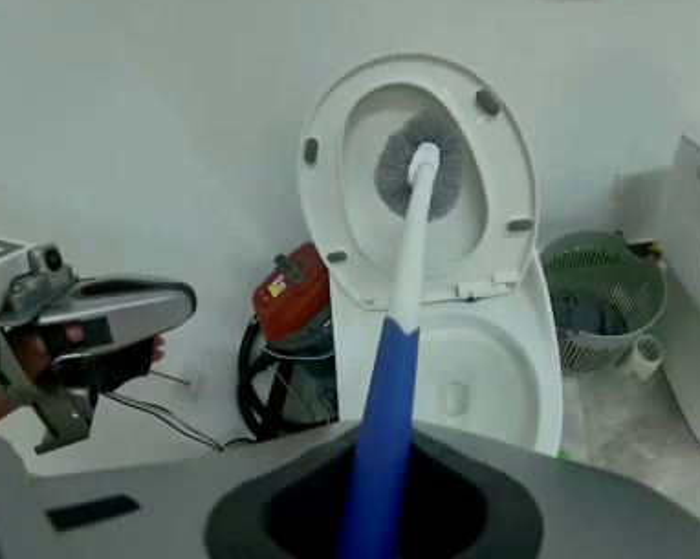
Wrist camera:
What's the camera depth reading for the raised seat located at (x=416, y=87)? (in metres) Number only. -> 0.320
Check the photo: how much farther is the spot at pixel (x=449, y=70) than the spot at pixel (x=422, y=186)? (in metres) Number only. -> 0.109
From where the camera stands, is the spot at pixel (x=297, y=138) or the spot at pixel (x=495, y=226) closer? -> spot at pixel (x=495, y=226)
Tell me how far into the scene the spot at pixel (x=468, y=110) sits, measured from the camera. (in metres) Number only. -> 0.318
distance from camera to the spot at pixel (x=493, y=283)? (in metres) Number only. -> 0.457
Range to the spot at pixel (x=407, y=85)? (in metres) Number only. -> 0.323
